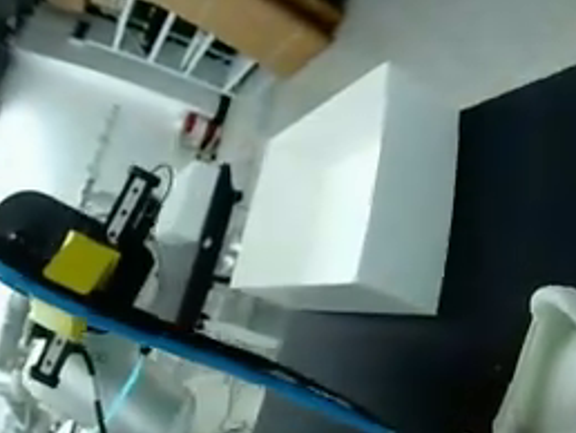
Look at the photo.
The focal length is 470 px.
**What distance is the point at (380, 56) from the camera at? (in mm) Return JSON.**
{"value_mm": 2638}

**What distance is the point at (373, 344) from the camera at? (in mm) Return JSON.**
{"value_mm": 663}

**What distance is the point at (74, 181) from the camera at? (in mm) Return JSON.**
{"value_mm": 4461}

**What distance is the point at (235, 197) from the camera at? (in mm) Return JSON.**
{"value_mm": 1861}

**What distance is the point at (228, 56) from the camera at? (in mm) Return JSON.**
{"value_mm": 5234}

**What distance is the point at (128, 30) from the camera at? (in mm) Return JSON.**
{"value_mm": 4760}

